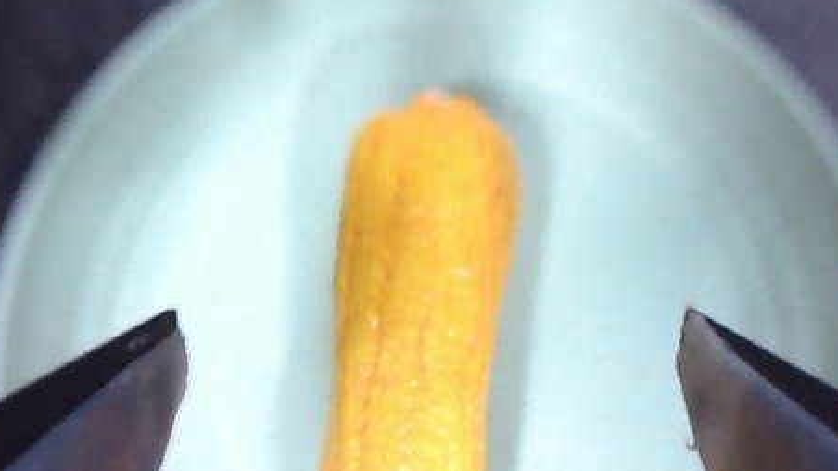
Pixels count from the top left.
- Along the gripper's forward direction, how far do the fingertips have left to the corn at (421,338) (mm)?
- 31 millimetres
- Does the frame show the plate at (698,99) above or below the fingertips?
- above
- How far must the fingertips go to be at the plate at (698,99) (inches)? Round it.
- 4 inches
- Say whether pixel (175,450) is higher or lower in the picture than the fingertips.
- lower
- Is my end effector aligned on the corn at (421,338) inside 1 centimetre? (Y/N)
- N
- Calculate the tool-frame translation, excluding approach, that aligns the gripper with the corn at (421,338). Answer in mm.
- left 2 millimetres, then down 21 millimetres
